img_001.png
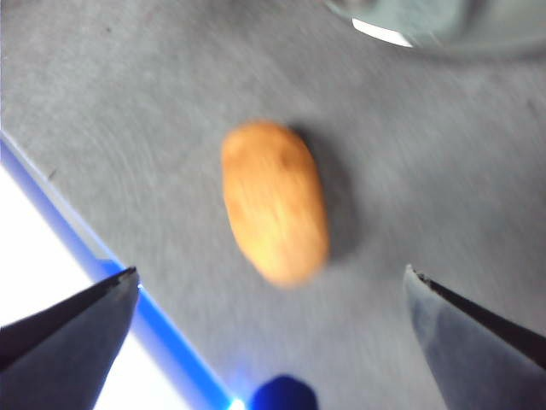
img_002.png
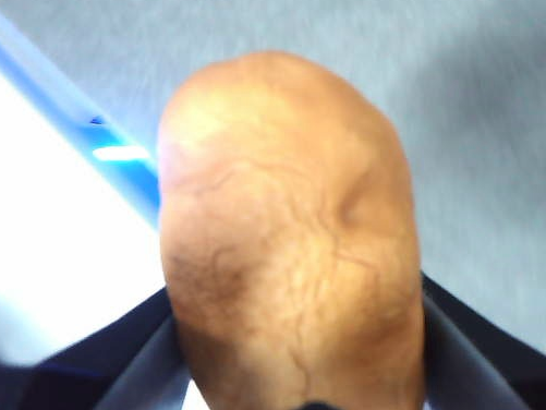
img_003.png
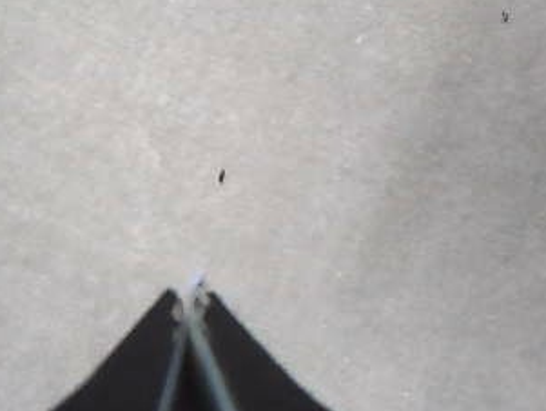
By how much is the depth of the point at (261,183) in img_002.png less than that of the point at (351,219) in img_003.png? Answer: 10.8 in
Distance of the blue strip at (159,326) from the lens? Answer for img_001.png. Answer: about 10.8 in
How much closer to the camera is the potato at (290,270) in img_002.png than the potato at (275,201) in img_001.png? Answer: 4.8 in
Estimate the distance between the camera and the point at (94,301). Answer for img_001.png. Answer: about 3.9 in
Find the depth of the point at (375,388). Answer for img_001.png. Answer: about 9.4 in
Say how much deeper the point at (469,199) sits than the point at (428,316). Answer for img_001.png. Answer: about 4.5 in
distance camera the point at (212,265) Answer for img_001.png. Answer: about 10.5 in
